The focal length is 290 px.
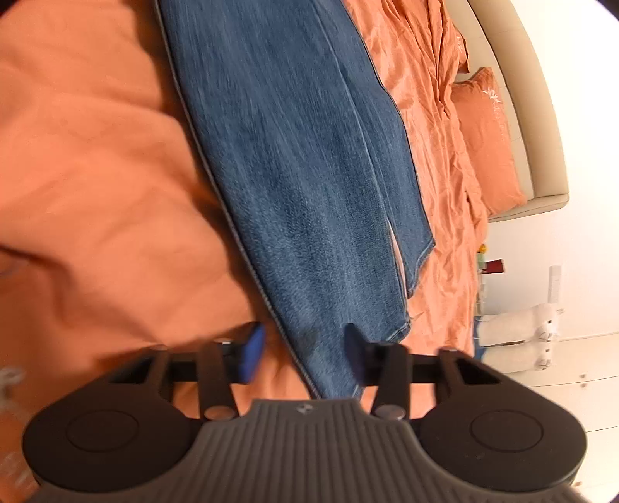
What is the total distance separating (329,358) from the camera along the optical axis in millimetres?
185

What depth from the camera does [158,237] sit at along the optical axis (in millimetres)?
111

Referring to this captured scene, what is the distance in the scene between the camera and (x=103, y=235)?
0.090m

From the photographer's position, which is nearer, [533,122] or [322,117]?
[322,117]

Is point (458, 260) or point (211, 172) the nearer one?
point (211, 172)

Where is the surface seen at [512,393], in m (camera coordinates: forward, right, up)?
(0.053, 0.053, -0.034)

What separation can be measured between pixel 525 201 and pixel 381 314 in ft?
4.718

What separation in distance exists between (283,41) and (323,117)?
0.078 metres

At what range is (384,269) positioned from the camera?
0.262 m

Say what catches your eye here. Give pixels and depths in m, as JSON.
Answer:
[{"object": "beige headboard", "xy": [522, 97], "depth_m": 0.952}, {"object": "red cup", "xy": [495, 267], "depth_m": 1.463}, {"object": "orange pillow", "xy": [491, 143], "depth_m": 0.985}]

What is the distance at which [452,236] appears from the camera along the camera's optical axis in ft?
1.661

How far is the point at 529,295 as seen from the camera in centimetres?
158.4

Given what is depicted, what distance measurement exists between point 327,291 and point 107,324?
0.133 m

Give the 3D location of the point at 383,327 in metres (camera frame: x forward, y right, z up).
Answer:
(0.264, 0.074, -0.065)

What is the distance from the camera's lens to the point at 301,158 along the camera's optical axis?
18.3 cm

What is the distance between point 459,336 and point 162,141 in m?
0.529

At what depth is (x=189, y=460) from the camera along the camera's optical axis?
0.128 feet

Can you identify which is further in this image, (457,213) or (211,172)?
(457,213)
